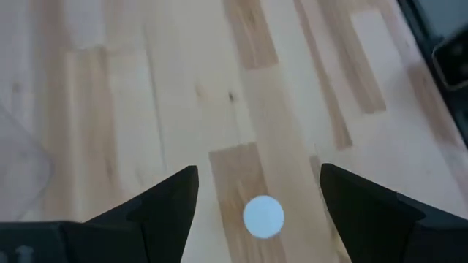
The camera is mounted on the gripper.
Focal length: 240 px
What's the actual width across the white-capped bottle? I need it in cm. Answer: Around 2.8 centimetres
